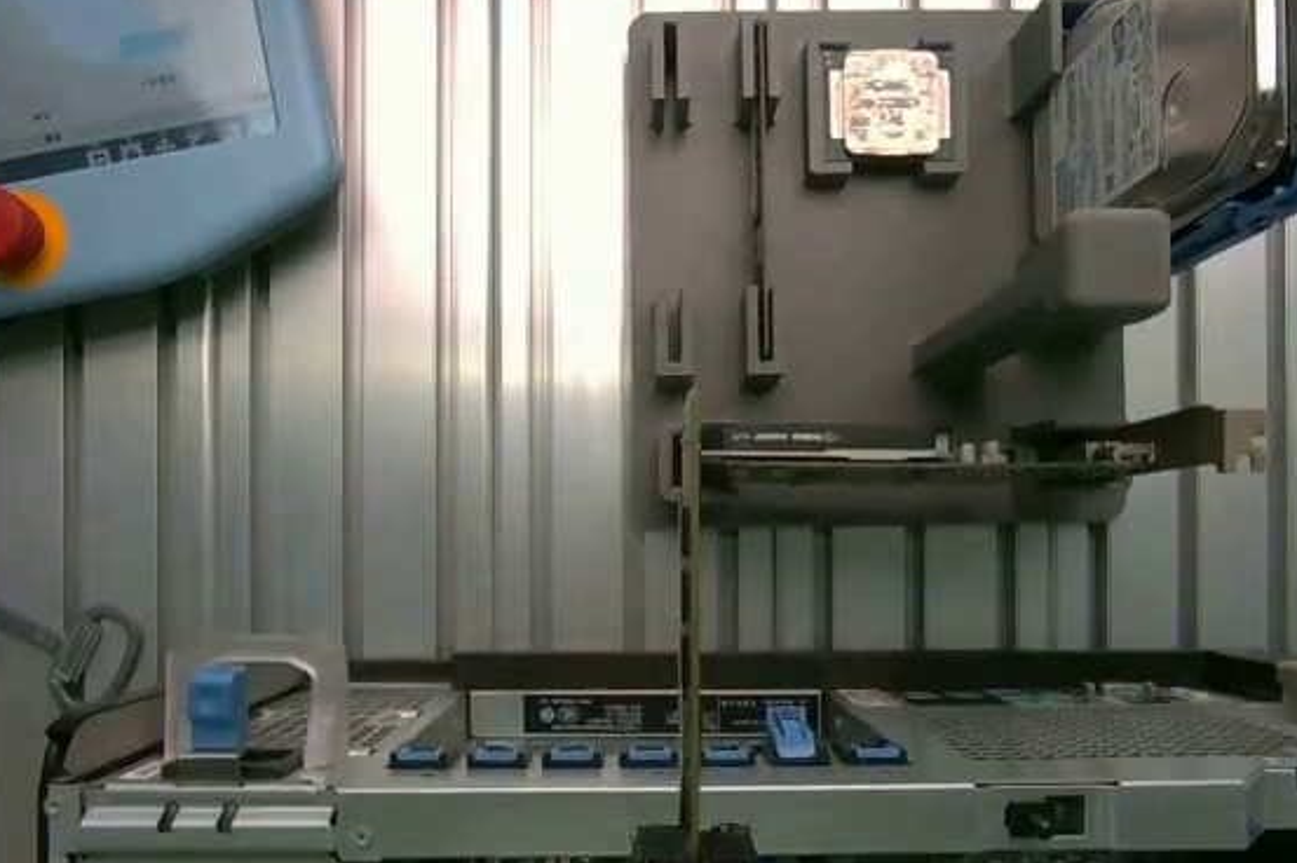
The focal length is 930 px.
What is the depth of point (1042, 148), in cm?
37.2
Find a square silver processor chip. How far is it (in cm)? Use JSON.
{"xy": [892, 92], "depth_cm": 37.3}
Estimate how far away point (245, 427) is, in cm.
38.9
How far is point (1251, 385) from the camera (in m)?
0.40
